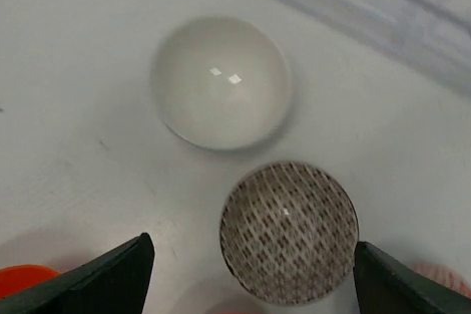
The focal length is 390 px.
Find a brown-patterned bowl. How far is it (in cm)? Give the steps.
Location: (288, 220)
Edge pixels: (289, 163), (289, 304)
Apparent size = 304 − 163 = 141 px
Real size ≈ 11.6 cm
Distance from the camera = focal length × real size / apparent size = 390 × 11.6 / 141 = 32.1 cm
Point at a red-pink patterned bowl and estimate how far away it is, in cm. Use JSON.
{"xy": [448, 275], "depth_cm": 34.7}
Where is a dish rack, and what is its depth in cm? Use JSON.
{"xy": [433, 13], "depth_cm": 43.6}
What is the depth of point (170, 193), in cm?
37.0
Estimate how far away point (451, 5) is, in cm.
44.1
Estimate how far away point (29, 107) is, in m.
0.360
